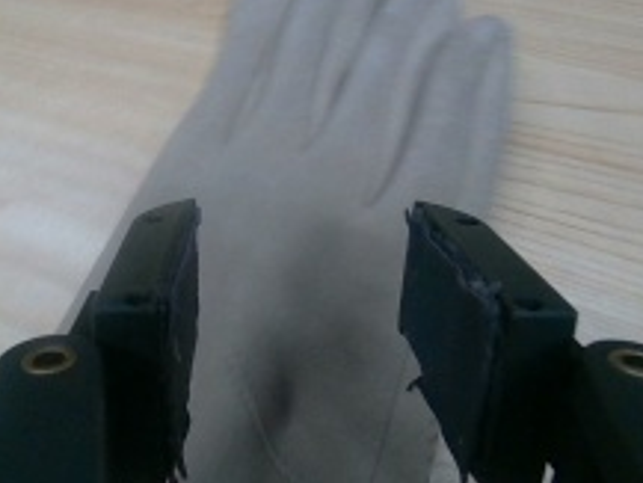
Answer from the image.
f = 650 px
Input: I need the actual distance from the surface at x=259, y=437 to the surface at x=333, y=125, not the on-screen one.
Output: 86 mm
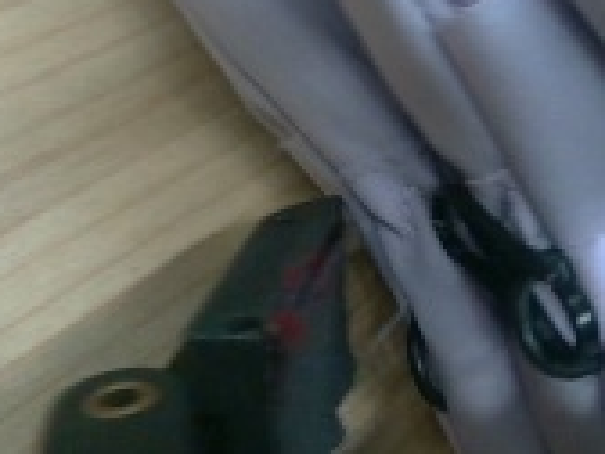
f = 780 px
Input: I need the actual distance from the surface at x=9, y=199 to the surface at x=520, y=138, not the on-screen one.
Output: 66 mm
